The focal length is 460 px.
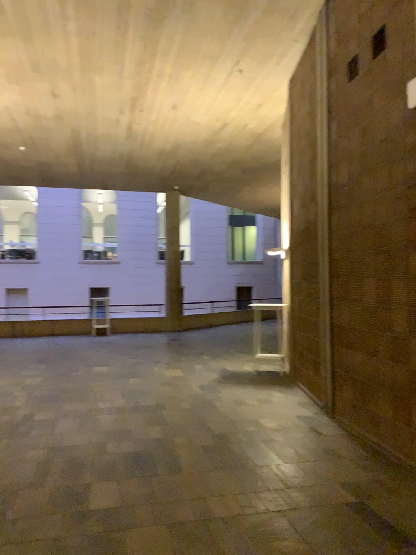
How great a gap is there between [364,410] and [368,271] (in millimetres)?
1298

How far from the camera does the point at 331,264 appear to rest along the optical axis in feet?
16.0

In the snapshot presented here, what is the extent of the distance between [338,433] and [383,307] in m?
1.37

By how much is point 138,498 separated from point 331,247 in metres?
3.05

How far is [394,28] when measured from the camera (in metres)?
3.93

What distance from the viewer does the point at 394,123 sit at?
4.02 m

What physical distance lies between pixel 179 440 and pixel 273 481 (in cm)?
118

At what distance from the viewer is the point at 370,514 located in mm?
2975

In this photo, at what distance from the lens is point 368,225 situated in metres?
4.30

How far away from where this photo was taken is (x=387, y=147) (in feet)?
13.4

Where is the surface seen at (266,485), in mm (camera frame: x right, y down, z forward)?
(435, 1569, 3381)

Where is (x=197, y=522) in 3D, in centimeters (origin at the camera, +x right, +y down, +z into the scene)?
(-6, 156, 287)

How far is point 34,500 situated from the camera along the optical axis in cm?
318

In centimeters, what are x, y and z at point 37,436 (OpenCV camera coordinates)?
(-166, 160, 449)

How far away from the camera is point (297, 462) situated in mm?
3830

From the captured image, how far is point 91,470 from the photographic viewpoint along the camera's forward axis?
3662 mm
